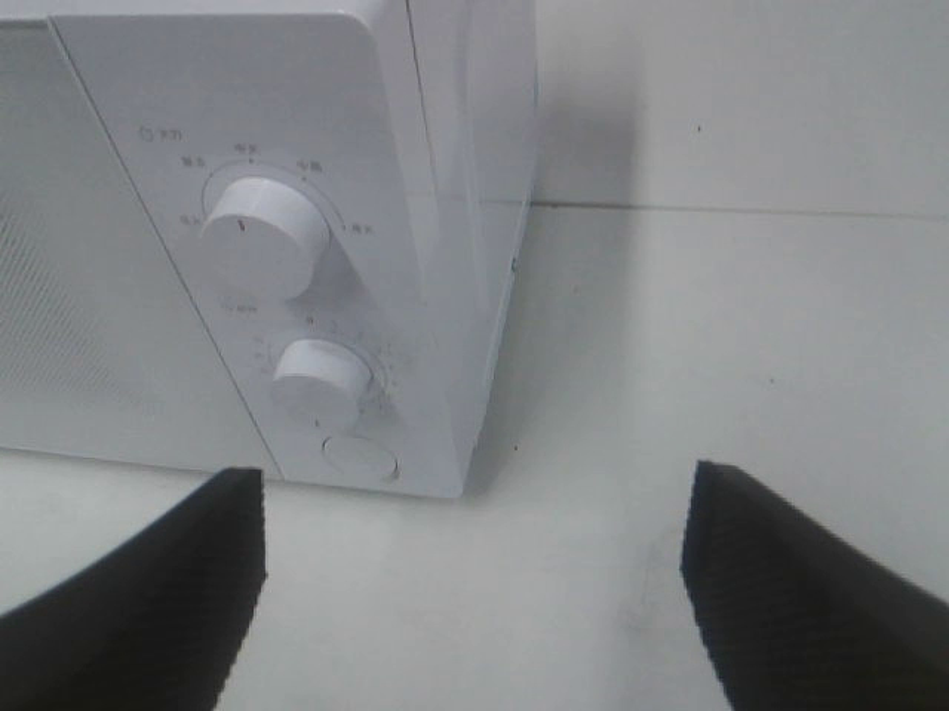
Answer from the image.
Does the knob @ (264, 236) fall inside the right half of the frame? no
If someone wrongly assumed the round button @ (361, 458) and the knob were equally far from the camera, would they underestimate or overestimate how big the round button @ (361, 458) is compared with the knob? underestimate
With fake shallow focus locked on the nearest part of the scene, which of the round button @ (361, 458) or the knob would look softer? the round button
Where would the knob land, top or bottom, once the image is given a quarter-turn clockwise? top
